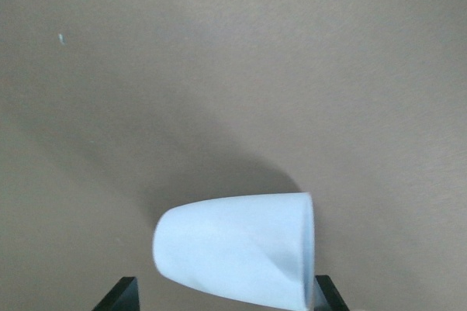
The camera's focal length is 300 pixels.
**I want to know how far the cup near (235, 252) is from the camera. Use inches.**
7.0

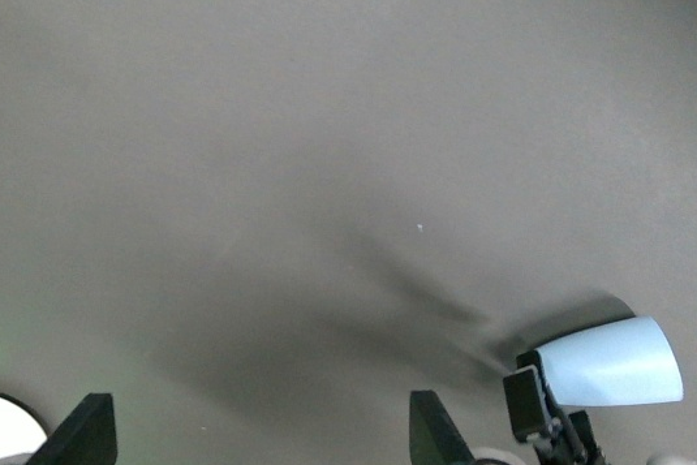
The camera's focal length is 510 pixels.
**I want to know how far the cup near (605, 365) is from the camera. Use inches.**
17.9

